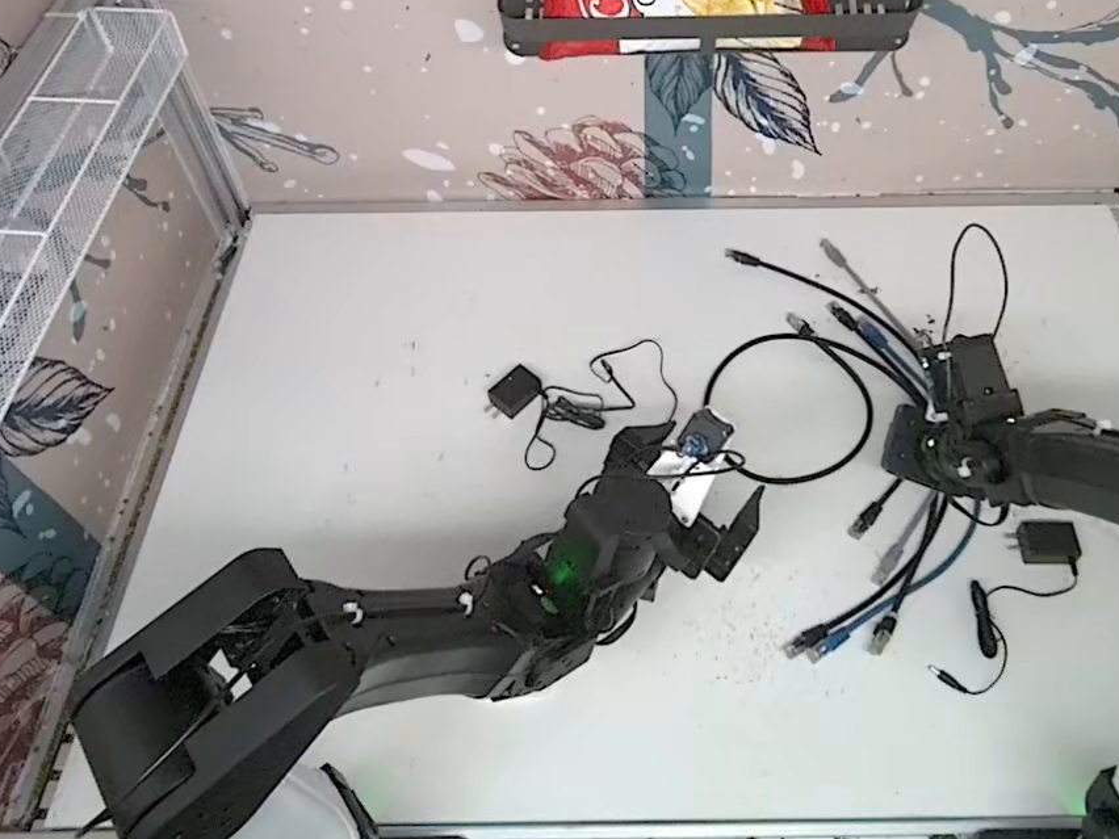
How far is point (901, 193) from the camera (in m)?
1.298
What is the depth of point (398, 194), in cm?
128.0
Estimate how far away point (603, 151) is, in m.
1.242
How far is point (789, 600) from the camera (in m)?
0.903
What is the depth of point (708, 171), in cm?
127.7
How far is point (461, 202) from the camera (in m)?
1.284
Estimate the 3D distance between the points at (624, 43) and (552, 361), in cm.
36.2
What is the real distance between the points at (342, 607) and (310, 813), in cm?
17.3
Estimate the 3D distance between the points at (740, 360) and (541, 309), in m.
0.241
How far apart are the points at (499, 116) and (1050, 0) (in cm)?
66.3
